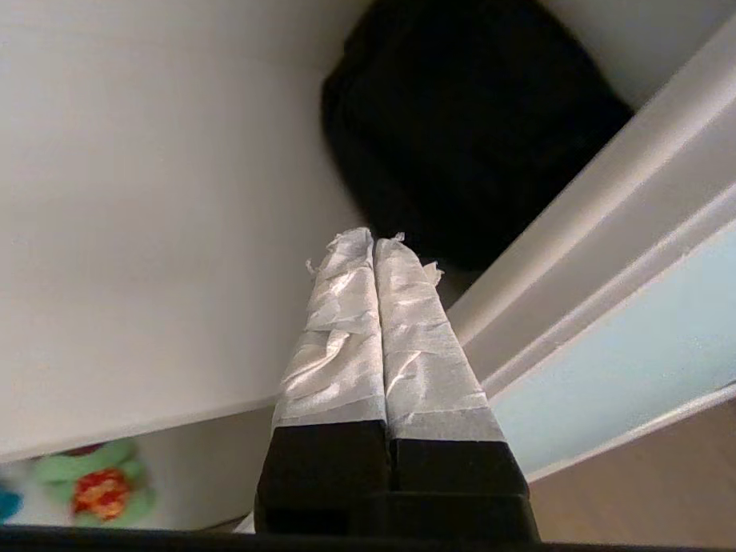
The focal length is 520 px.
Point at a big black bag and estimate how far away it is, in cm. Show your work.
Location: (470, 111)
Edge pixels: (357, 208), (547, 10)
Apparent span = √((547 - 357)² + (208 - 10)²) = 274 px
Real span ≈ 28.3 cm
Distance = focal length × real span / apparent span = 520 × 28.3 / 274 = 53.7 cm
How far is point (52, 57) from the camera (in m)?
0.62
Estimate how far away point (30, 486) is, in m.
0.71
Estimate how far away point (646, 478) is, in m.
1.26
